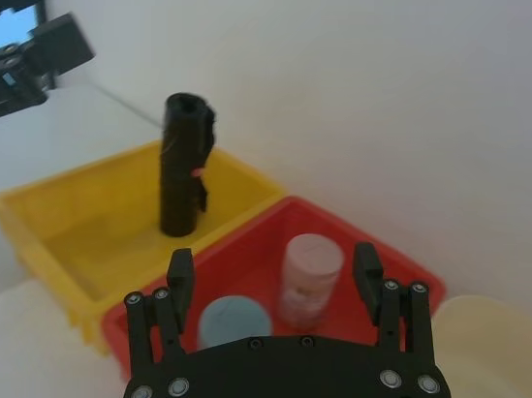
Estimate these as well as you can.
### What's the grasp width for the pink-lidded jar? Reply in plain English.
0.046 metres wide.

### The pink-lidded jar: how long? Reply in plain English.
It's 0.088 metres long.

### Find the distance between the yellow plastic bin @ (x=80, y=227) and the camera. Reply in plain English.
About 0.427 metres from the camera.

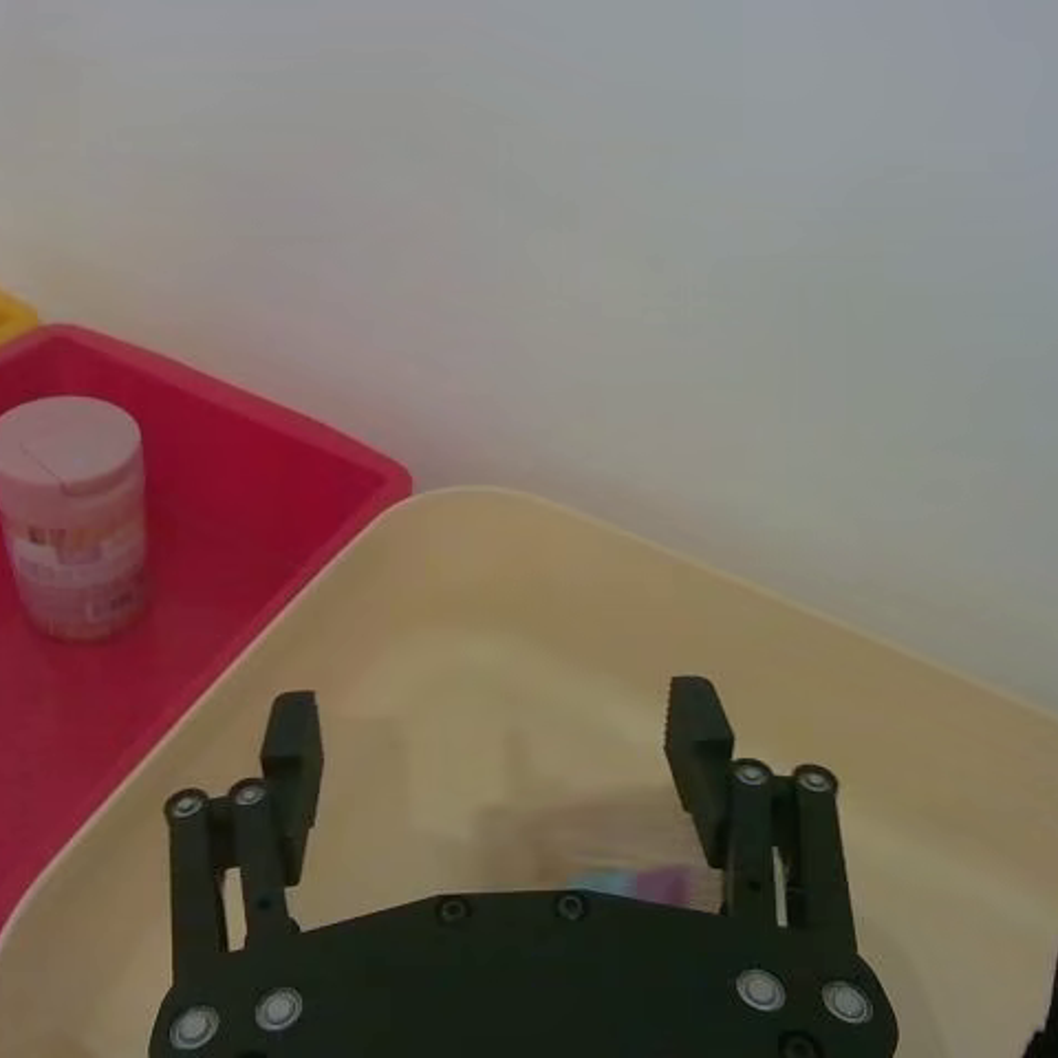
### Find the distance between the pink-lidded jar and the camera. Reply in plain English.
About 0.285 metres from the camera.

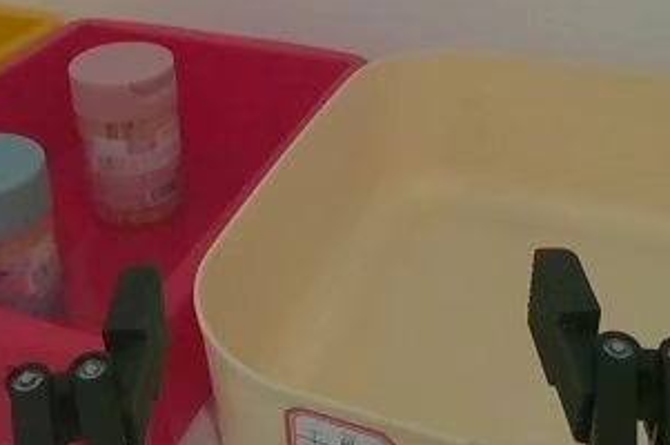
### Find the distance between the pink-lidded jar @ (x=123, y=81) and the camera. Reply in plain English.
About 0.397 metres from the camera.

